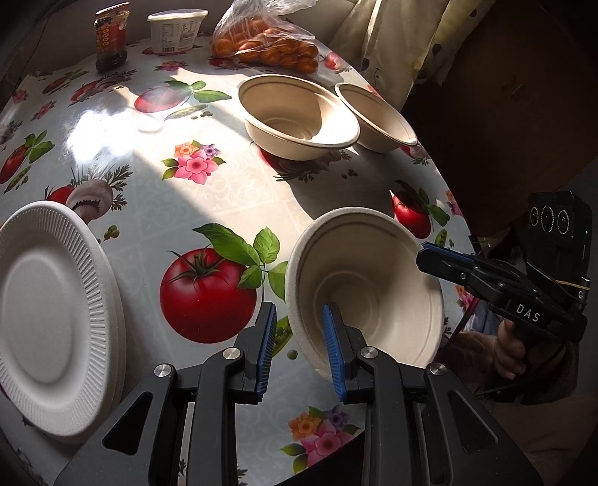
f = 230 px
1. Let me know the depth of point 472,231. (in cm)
79.8 cm
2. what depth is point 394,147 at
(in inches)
9.8 in
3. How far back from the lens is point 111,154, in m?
0.156 m
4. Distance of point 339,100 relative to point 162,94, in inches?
8.9 in
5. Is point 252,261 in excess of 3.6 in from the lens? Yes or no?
Yes
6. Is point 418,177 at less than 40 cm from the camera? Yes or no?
Yes
